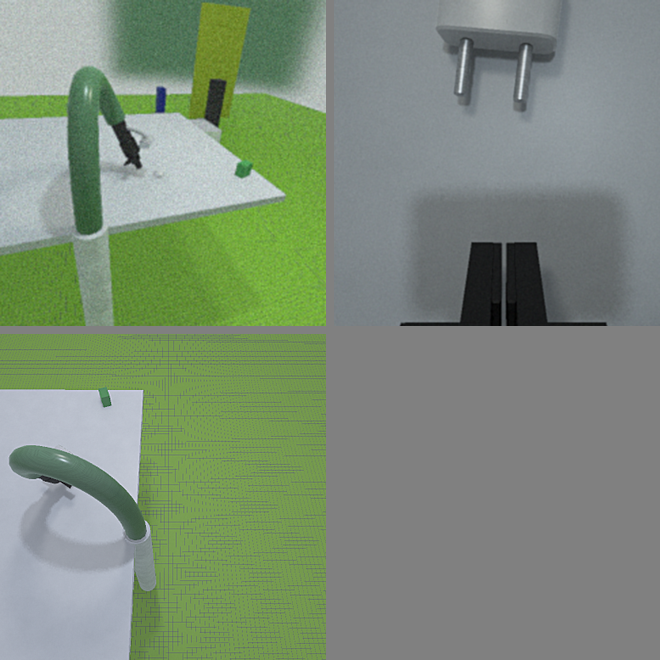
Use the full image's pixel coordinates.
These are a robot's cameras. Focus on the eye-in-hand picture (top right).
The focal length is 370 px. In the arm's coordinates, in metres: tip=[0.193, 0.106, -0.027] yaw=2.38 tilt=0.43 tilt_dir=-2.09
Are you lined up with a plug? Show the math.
Plug: at (499, 33)
Going straight down, the gripper lands at: (510, 254)
Gap right in the image ≈ -0.003 m
Gap up in the image ≈ 0.068 m
Image right, in the arm's axes = (cos(yaw), sin(yaw)) = (cos(2.38), sin(2.38)) = (-0.724, 0.690)
Image up, in the arm's axes = (-sin(yaw), cos(yaw)) = (-0.690, -0.724)
Move = gap right × image right + gap up × image up = -0.003 × (-0.724, 0.690) + 0.068 × (-0.690, -0.724) = (-0.045, -0.051) m
Target = tip + move = (0.193, 0.106) + (-0.045, -0.051) = (0.148, 0.055) m
Length of the move = √((-0.045)² + (-0.051)²) = 0.068 m
Lined up (within 0.02 m)? 0.068 ≥ 0.02, so no
